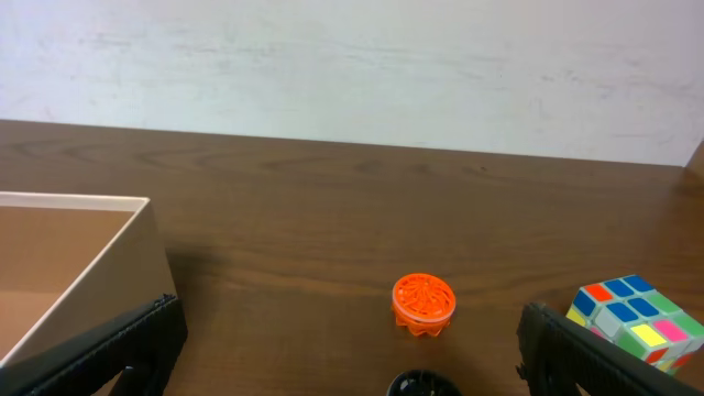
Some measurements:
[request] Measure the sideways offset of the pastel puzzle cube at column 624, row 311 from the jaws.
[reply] Roughly 192 mm right for the pastel puzzle cube at column 624, row 311.
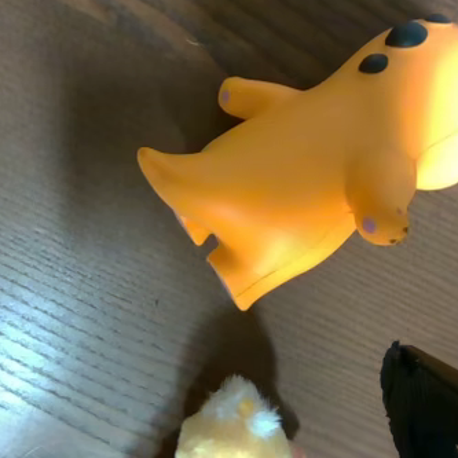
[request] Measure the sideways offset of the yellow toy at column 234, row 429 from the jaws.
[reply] Roughly 26 mm right for the yellow toy at column 234, row 429.
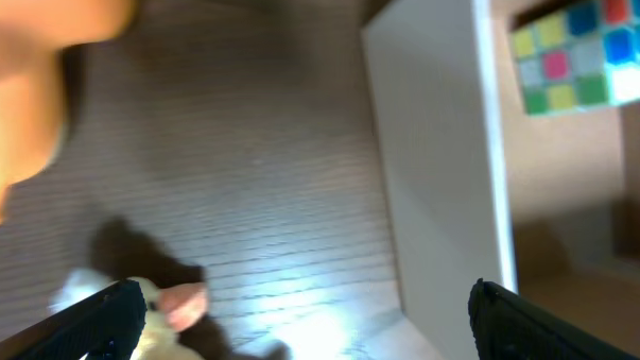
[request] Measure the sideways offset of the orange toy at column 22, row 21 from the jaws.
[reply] Roughly 103 mm left for the orange toy at column 22, row 21.
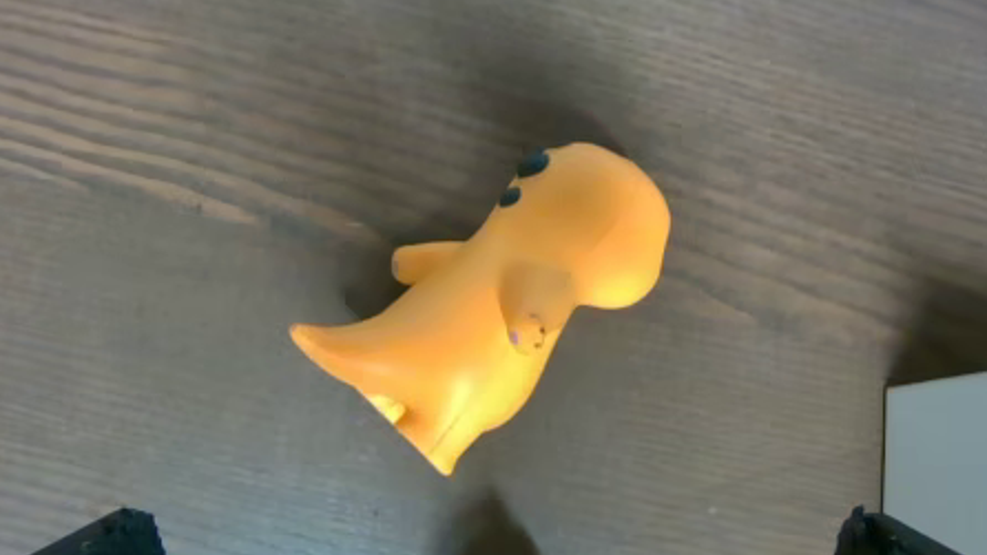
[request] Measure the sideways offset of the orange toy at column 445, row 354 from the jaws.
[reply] Roughly 15 mm left for the orange toy at column 445, row 354.
